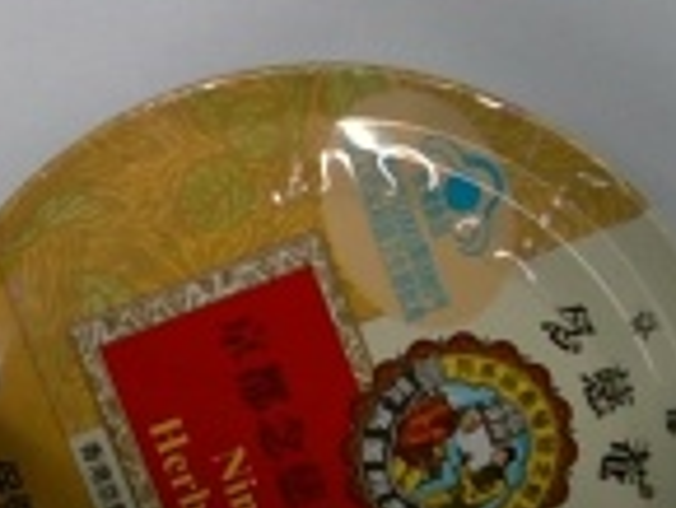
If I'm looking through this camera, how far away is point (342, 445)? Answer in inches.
2.8 inches.

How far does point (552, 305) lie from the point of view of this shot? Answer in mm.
73 millimetres.

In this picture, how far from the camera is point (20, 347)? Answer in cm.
6.8 centimetres.

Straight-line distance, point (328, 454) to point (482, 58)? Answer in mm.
68 millimetres.

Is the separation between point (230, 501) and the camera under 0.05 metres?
No.

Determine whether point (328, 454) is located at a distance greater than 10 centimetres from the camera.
No.

